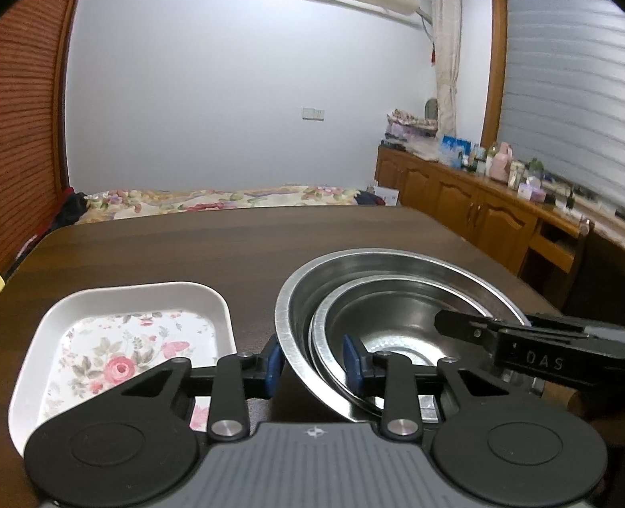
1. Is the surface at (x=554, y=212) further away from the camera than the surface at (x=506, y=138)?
no
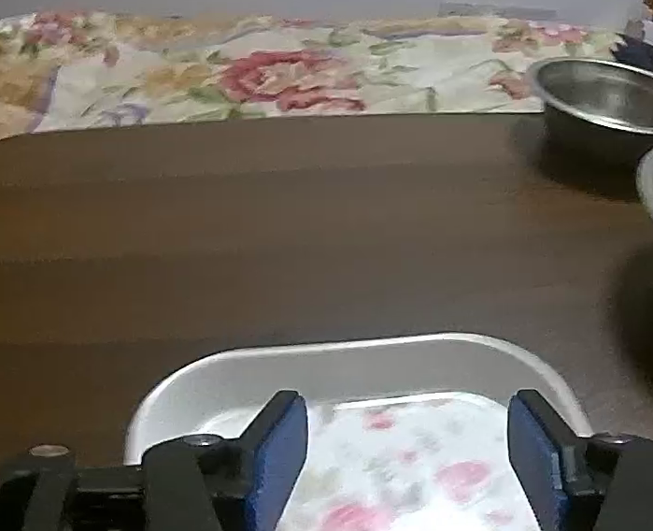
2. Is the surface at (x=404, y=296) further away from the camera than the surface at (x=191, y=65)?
no
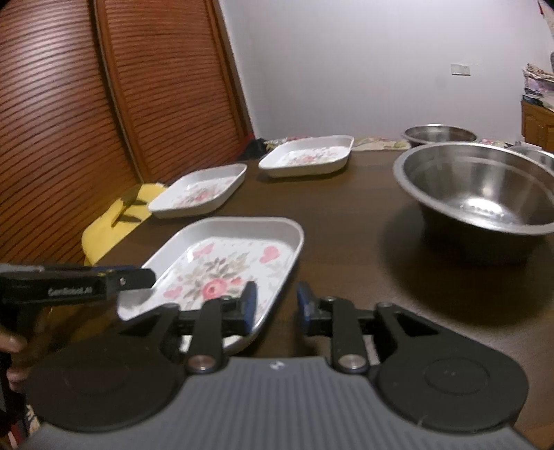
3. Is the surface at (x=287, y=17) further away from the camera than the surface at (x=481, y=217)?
yes
